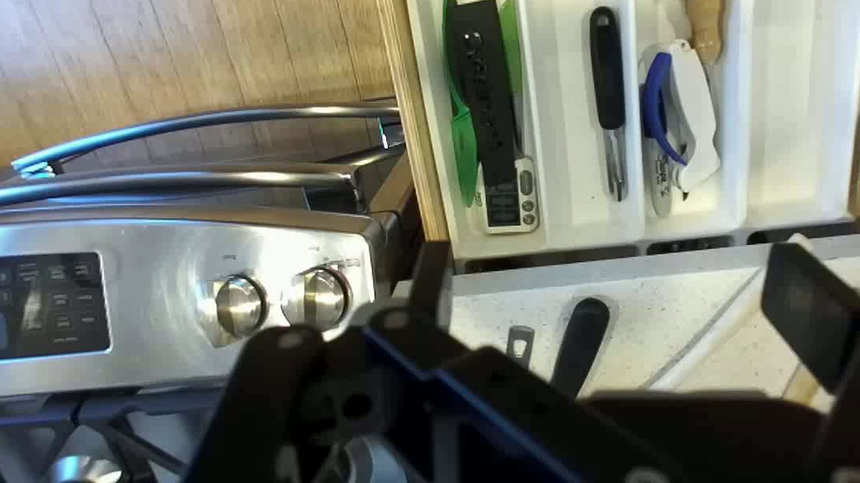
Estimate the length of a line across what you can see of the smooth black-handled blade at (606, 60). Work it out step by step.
Real size ≈ 11.3 cm
Endpoints: (603, 6), (610, 129)
Apparent size = √((610 − 603)² + (129 − 6)²) = 123 px
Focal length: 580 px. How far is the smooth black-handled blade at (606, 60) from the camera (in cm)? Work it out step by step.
Depth = focal length × real size ÷ apparent size = 580 × 11.3 ÷ 123 = 53.3 cm
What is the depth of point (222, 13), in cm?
131.3
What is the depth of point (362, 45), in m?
1.324
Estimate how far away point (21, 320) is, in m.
0.492
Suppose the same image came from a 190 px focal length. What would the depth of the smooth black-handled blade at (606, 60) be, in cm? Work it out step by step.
Depth = focal length × real size ÷ apparent size = 190 × 11.3 ÷ 123 = 17.5 cm
